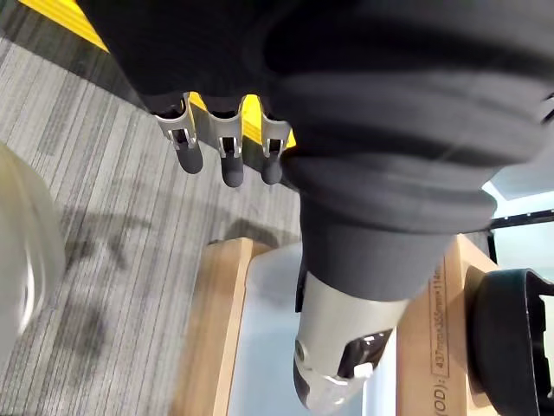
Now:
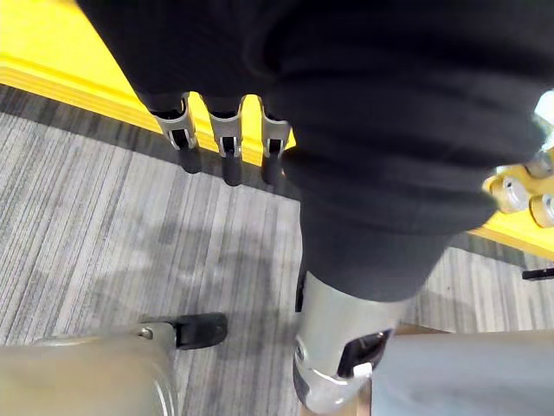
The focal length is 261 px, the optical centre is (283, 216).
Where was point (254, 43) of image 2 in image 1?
on the gripper
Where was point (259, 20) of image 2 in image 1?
on the gripper
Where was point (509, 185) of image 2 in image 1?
hidden
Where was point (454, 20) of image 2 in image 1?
on the gripper
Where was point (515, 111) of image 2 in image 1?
on the gripper
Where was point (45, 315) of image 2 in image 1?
out of view
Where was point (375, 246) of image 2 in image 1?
on the gripper
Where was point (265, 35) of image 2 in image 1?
on the gripper
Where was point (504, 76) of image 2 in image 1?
on the gripper
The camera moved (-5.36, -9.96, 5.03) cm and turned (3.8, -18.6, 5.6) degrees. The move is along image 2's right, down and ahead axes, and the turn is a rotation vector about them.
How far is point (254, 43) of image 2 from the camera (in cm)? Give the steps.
Match in image 1: it moves with the camera, so can't triangulate
Depth ≈ 6.1 cm
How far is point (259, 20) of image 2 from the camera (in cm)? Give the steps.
Match in image 1: it moves with the camera, so can't triangulate
Depth ≈ 5.5 cm
